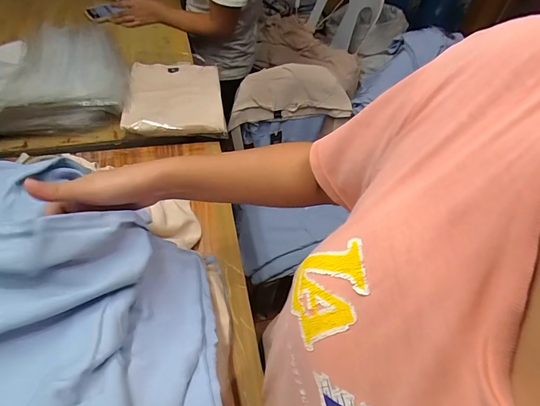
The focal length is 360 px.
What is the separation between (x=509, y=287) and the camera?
156 millimetres

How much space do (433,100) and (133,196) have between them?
0.936ft

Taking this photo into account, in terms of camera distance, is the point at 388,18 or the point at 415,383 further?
the point at 388,18

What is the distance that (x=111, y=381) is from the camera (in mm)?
297

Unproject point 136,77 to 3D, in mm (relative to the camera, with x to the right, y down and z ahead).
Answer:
(-302, -284, 804)

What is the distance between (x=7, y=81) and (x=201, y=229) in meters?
0.447

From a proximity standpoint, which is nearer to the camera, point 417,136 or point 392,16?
point 417,136

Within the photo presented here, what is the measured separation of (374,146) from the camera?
0.997 ft

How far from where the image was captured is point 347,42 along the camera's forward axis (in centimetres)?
185.2

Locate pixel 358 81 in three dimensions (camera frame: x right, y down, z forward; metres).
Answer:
(0.442, -0.611, 1.784)

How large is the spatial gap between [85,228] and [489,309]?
322 millimetres

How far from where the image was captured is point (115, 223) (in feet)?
1.155

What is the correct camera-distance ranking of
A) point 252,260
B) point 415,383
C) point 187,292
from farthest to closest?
point 252,260, point 187,292, point 415,383

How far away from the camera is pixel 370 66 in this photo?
202.4 cm

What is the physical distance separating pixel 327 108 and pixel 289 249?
1.654ft

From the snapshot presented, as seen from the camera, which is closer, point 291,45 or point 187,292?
point 187,292

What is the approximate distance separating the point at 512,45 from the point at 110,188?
0.333 meters

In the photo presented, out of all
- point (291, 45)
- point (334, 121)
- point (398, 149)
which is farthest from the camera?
point (291, 45)

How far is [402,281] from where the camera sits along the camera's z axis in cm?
19.8

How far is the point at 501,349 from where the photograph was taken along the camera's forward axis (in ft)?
0.502

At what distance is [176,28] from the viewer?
103.0 centimetres

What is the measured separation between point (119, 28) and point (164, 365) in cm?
95.0

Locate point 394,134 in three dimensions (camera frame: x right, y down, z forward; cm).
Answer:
(9.4, -5.2, 27.1)
